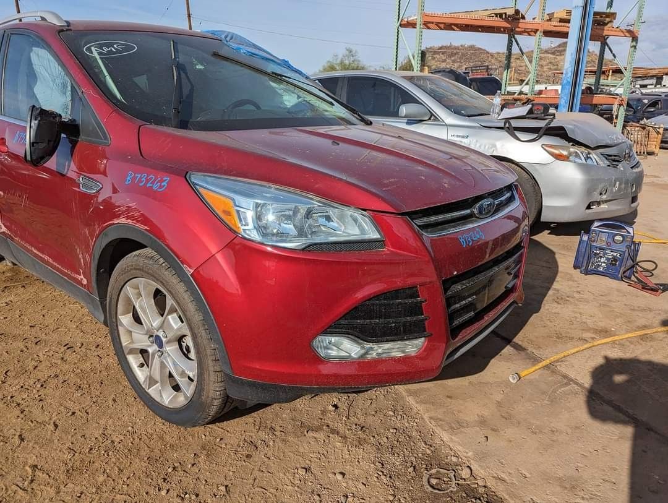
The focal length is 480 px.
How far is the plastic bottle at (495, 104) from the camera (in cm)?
495.7
